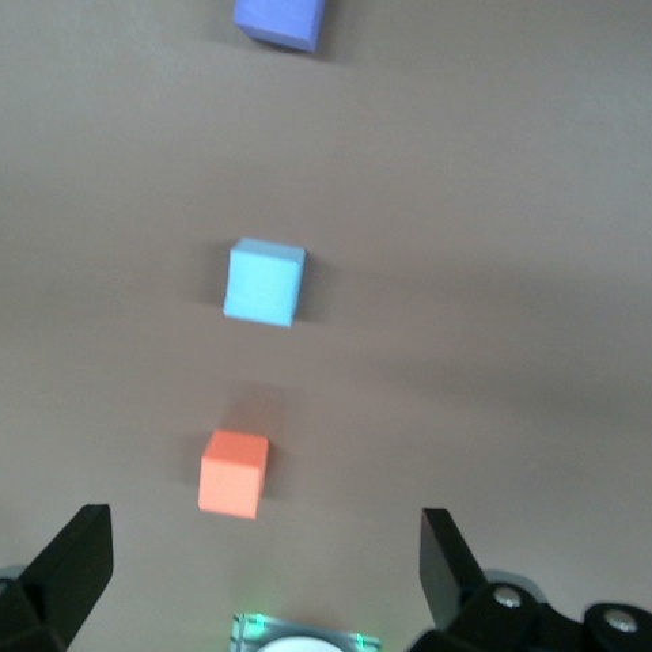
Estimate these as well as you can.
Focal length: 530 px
| required vertical TCP shift to the blue block at pixel x=290, y=23, wrist frame | Up: 261 mm. |
| left or right from the fingertips to the small matte light sky-blue cube at pixel x=265, y=272 | Left. |
| camera range to the orange block at pixel x=235, y=455 | 553 mm. |
| the orange block at pixel x=235, y=455 horizontal side vs hand | Left. |
